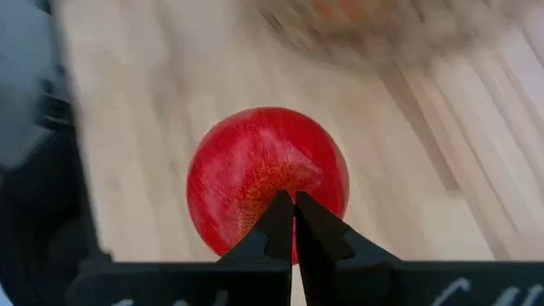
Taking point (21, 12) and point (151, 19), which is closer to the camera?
point (151, 19)

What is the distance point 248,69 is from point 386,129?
7.43 inches

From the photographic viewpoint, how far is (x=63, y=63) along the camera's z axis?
48.8 centimetres

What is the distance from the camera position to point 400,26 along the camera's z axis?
309 millimetres

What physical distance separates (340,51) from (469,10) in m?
0.132

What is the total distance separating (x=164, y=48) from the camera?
423 millimetres

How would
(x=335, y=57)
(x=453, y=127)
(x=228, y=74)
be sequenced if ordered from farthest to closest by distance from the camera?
(x=228, y=74), (x=335, y=57), (x=453, y=127)

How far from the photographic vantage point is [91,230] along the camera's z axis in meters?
0.422

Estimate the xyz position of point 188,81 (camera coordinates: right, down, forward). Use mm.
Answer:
(-119, -102, 402)

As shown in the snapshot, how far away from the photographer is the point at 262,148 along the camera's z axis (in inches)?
4.82

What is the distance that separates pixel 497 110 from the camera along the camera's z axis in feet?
0.936

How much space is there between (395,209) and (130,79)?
414 mm

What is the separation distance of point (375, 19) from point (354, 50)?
3.9 centimetres

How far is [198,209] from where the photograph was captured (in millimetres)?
127

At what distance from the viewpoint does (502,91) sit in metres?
0.286

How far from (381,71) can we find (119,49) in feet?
1.306

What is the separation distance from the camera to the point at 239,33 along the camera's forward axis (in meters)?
0.386

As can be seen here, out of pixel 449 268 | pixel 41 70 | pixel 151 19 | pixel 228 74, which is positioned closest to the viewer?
pixel 449 268

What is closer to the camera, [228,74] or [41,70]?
[228,74]

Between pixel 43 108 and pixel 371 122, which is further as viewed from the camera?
pixel 43 108

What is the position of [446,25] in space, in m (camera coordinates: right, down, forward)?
(0.182, -0.133, 0.295)

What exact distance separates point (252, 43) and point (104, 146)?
0.913 ft

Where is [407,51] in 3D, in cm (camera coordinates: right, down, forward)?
(14.7, -10.9, 30.7)
